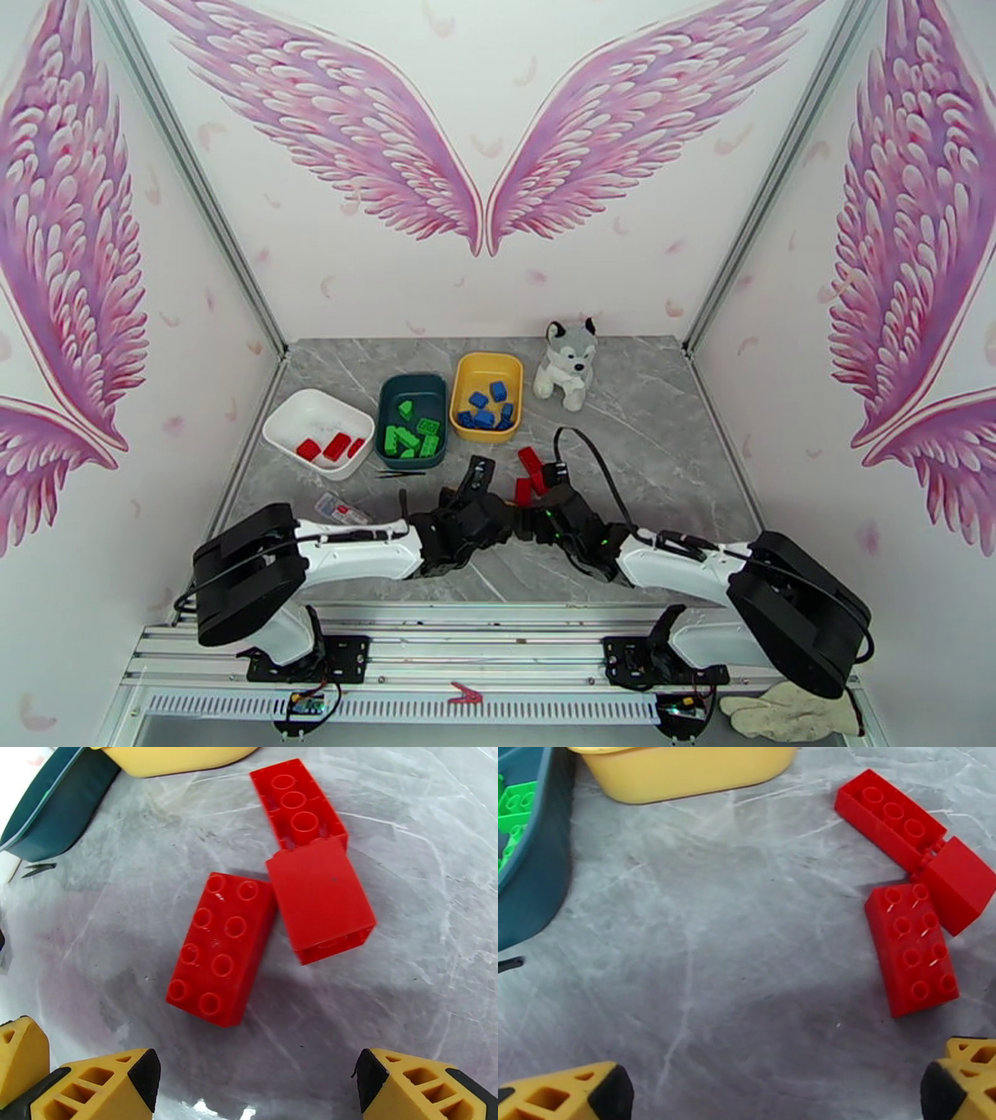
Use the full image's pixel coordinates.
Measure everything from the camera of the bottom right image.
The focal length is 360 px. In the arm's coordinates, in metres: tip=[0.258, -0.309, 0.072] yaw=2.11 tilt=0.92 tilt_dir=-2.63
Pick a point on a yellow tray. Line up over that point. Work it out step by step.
Yellow tray: pixel (686, 757)
Going straight down, the gripper lands at: (778, 1077)
Offset right in the image ≈ -0.052 m
Offset up in the image ≈ 0.157 m
Image right, in the arm's axes = (cos(yaw), sin(yaw)) = (cos(2.11), sin(2.11)) = (-0.513, 0.858)
Image up, in the arm's axes = (-sin(yaw), cos(yaw)) = (-0.858, -0.513)
Move = offset right * image right + offset up * image up = -0.052 * (-0.513, 0.858) + 0.157 * (-0.858, -0.513) = (-0.108, -0.125) m
Goal = tip + move = (0.258, -0.309) + (-0.108, -0.125) = (0.150, -0.434) m
Length of the move = sqrt((-0.108)^2 + (-0.125)^2) = 0.165 m
Lined up already (within 0.02 m)? 0.165 >= 0.02, so no
